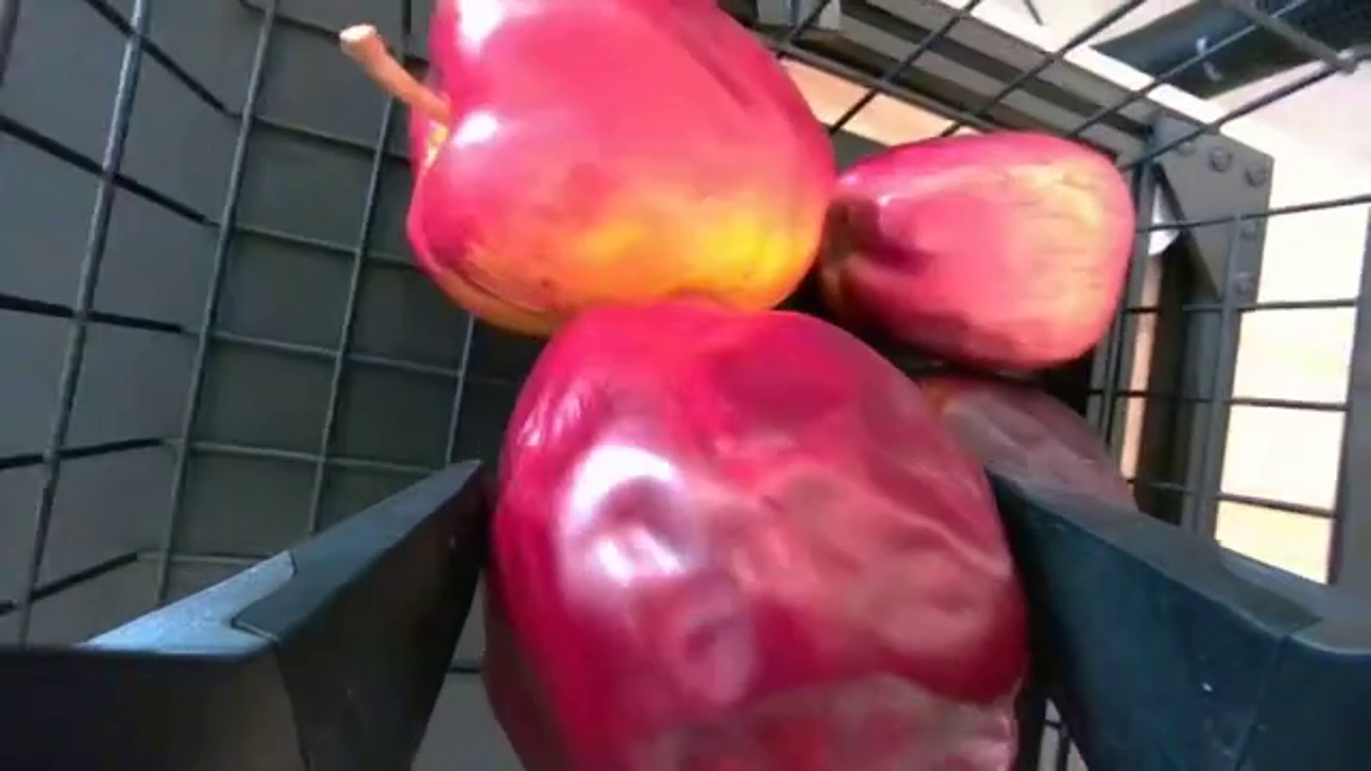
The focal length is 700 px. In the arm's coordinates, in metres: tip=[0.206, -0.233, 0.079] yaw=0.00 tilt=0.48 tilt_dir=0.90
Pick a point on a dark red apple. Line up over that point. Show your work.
Dark red apple: pixel (750, 534)
Where the gripper would land: (752, 504)
Gap right in the image ≈ -0.013 m
Gap up in the image ≈ 0.002 m
Image right, in the arm's axes = (cos(yaw), sin(yaw)) = (cos(0.00), sin(0.00)) = (1.000, 0.000)
Image up, in the arm's axes = (-sin(yaw), cos(yaw)) = (0.000, 1.000)
Move = gap right × image right + gap up × image up = -0.013 × (1.000, 0.000) + 0.002 × (0.000, 1.000) = (-0.013, 0.002) m
New position = tip + move = (0.206, -0.233) + (-0.013, 0.002) = (0.193, -0.231) m
Distance to move = √((-0.013)² + 0.002²) = 0.013 m
Already lined up (within 0.02 m)? 0.013 < 0.02, so yes
